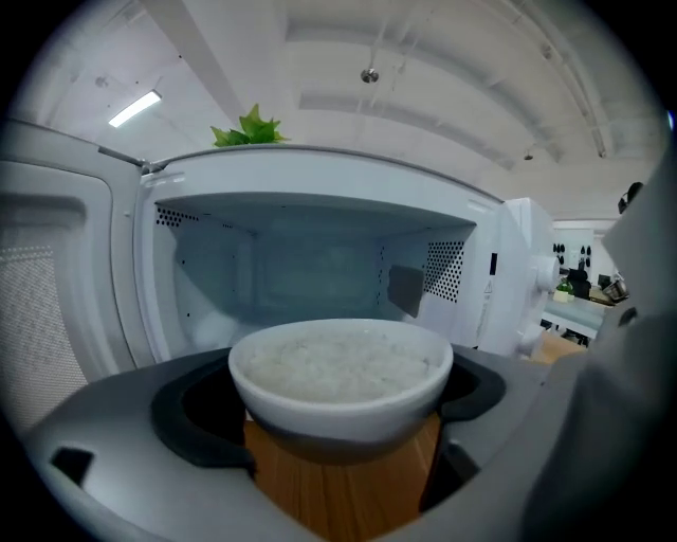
The camera depth at the spot at x=360, y=202 is 110 millimeters.
Looking through the camera, the spot at x=388, y=259 is about 321 millimeters away.
The 3D distance between the spot at x=215, y=252 and the spot at x=388, y=259 comes to 307 millimeters.
The front-to-back separation from the spot at x=215, y=252 back to the spot at x=337, y=306 is 186 millimeters.
From the viewpoint of this photo, the spot at x=405, y=282 is 254 millimeters away.
